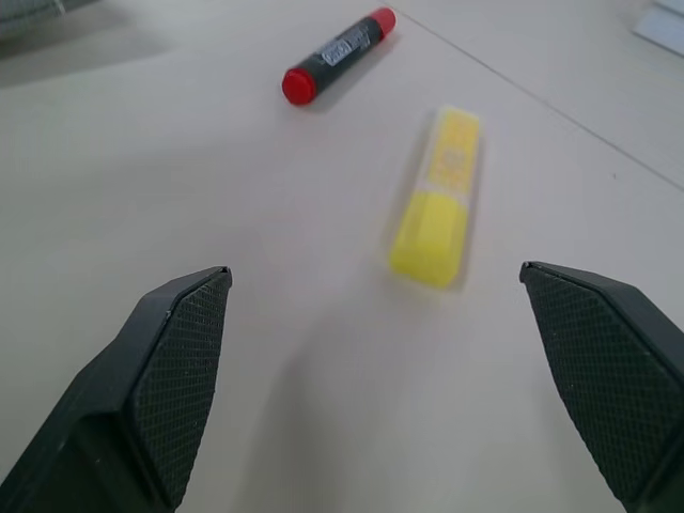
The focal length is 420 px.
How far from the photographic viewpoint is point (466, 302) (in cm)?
15.9

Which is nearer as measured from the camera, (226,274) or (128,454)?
(128,454)

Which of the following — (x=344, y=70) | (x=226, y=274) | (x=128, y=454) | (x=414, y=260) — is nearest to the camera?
(x=128, y=454)

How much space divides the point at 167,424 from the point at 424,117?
0.678ft

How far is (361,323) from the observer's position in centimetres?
14.3

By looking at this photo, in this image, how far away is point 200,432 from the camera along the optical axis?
0.256 ft

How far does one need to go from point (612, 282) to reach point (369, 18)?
0.724 ft

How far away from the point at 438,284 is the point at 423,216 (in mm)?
27

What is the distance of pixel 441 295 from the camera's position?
15.9 centimetres

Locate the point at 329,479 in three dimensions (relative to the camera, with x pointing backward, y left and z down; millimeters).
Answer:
(-109, 2, 58)

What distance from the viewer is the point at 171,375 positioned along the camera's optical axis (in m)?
0.07

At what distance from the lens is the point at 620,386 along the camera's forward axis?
0.221ft

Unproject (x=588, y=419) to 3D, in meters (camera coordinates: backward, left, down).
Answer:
(-0.076, -0.046, 0.030)

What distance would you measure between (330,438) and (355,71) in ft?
0.66

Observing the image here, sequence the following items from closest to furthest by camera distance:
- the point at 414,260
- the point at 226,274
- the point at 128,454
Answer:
the point at 128,454 < the point at 226,274 < the point at 414,260

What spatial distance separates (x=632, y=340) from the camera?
65mm

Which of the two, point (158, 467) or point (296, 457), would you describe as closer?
point (158, 467)

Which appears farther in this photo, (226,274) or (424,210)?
(424,210)

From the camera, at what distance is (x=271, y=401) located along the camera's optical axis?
0.385 ft

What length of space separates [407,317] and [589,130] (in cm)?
20.1

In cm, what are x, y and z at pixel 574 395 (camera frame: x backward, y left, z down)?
(-8.0, -4.6, 2.7)

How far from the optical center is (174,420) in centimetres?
6.8

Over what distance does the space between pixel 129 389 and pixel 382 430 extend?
3.24 inches
